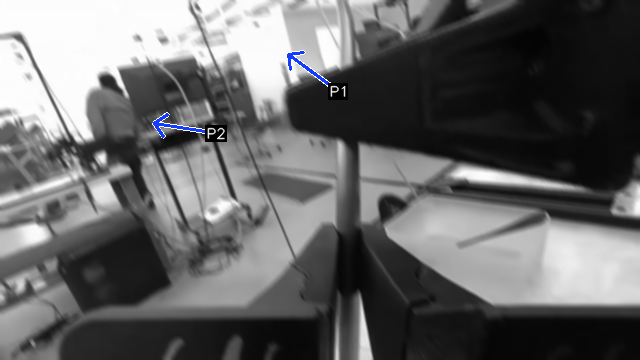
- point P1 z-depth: 17.0 feet
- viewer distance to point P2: 8.3 feet
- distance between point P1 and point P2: 10.4 feet
